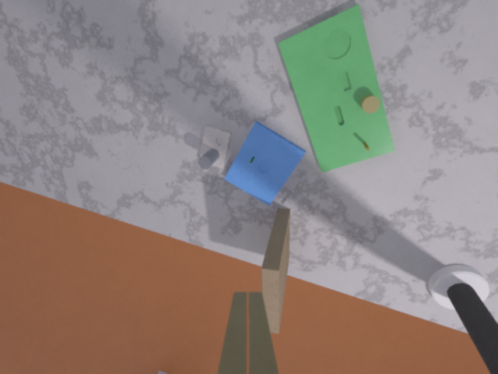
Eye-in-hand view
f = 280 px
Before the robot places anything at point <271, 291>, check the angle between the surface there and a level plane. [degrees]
0
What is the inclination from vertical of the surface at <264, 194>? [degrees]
90
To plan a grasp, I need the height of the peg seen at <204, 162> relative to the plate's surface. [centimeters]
4.5
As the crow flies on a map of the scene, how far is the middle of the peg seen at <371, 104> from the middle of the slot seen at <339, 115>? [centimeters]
4.5
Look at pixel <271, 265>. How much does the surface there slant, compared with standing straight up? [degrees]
1
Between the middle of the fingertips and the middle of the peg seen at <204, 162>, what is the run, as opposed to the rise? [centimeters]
15.2
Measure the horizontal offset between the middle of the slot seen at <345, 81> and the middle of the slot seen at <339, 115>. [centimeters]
5.0
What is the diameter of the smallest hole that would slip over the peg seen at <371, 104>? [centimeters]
2.4
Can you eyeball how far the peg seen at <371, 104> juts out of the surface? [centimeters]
2.1
